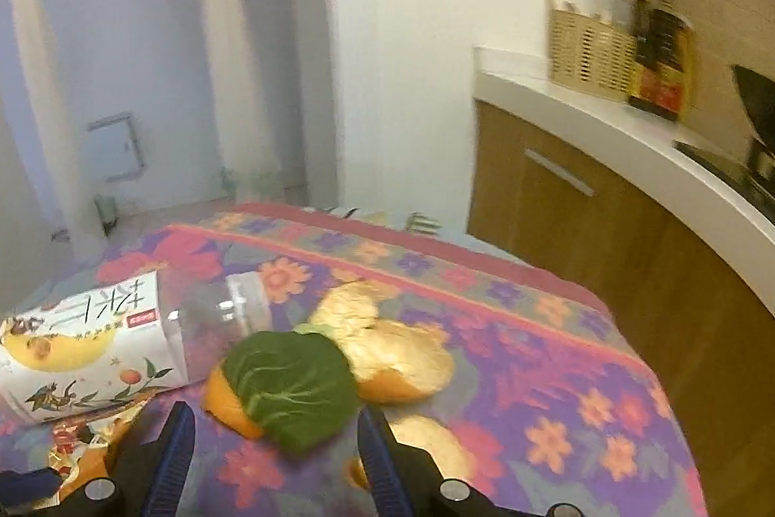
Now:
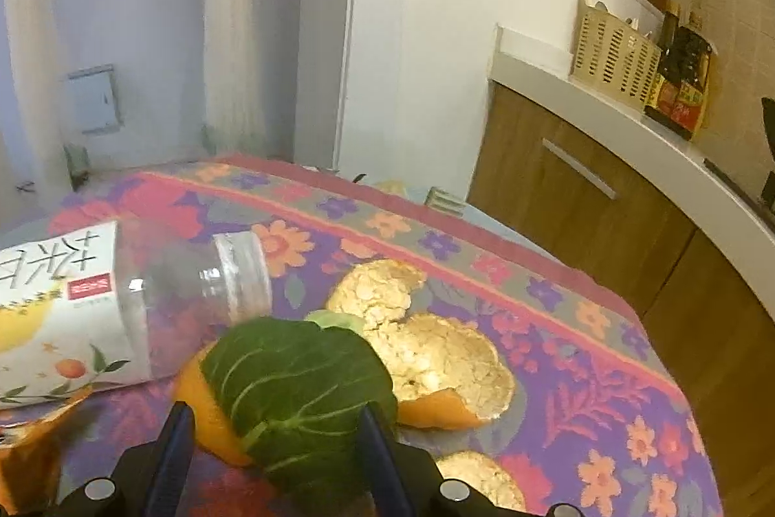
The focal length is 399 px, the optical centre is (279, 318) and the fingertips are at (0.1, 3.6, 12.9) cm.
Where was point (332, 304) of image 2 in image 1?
[314, 319]
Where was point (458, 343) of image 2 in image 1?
[408, 338]
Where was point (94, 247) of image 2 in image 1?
[142, 291]
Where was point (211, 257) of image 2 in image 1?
[225, 293]
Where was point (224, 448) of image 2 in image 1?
[241, 425]
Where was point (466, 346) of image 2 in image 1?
[419, 341]
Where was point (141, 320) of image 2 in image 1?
[179, 339]
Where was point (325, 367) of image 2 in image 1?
[304, 360]
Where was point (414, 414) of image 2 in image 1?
[372, 390]
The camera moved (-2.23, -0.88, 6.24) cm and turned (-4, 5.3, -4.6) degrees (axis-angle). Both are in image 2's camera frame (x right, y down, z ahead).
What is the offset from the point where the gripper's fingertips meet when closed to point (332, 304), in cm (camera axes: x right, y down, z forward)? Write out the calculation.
In image 1: (314, 319)
Lens distortion: small
Without the rotation = (314, 319) rotated by (4, -5.3, 4.6) degrees = (278, 292)
Disparity in x = 278 − 332 = -54 px
Pixels from centre = 278 − 279 = -1 px
Depth = (focal length × move right − pixels from centre × move ahead) ÷ disparity = (399 × (-2.23) − (-1) × 6.24) ÷ (-54) = (-889.77 − (-6.24)) ÷ (-54) = -883.53 ÷ (-54) = 16.4 cm
Right of the camera = (x − centre x) × depth ÷ focal length = (332 − 279) × 16.4 ÷ 399 = 2.2 cm
Down from the camera = (y − centre y) × depth ÷ focal length = (304 − 318) × 16.4 ÷ 399 = -0.6 cm
Offset = (right, down, depth) − fingertips = (2.2, -0.6, 16.4) − (0.1, 3.6, 12.9) = (2.1, -4.2, 3.5) cm
Between the fingers? no
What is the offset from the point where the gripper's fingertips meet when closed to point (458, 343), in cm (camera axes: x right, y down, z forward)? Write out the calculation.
In image 1: (408, 338)
Lens distortion: too large to triangulate
Estimated depth ≈ 14.3 cm
Right of the camera ≈ 6.9 cm
Down from the camera ≈ 1.0 cm
Offset = (right, down, depth) − fingertips = (6.9, 1.0, 14.3) − (0.1, 3.6, 12.9) = (6.8, -2.6, 1.4) cm
Between the fingers? no
